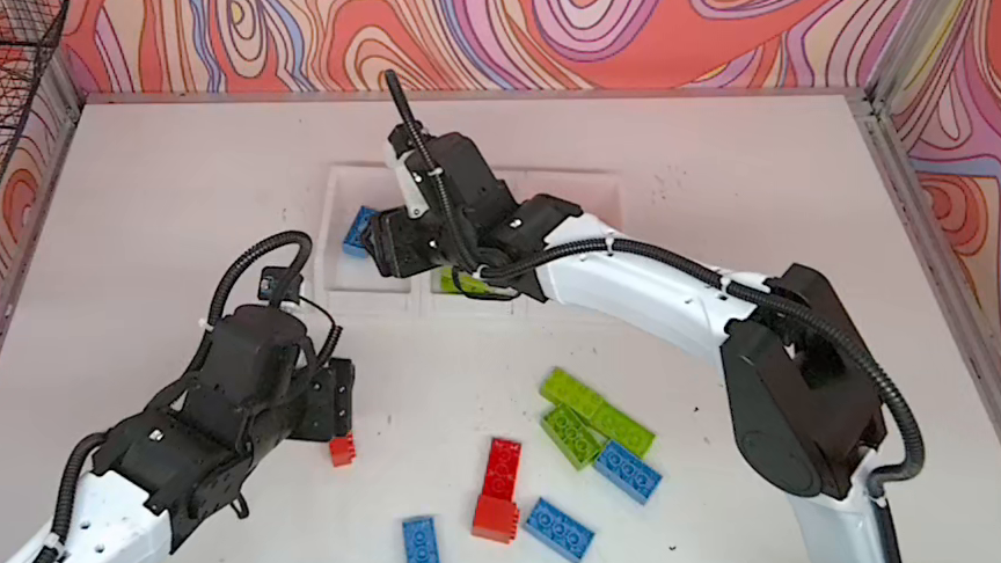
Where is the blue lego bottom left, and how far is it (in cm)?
(424, 553), 81.3 cm
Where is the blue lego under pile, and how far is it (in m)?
(622, 468), 0.871 m
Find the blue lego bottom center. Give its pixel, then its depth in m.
(570, 538), 0.824 m
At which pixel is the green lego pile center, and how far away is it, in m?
(578, 444), 0.888 m
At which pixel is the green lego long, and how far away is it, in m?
(607, 421), 0.920 m
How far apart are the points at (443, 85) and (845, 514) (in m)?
0.844
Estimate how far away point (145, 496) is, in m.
0.534
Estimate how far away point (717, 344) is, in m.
0.537
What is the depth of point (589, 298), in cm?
65.5
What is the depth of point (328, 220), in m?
1.000
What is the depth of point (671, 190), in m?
1.131
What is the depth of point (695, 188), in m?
1.139
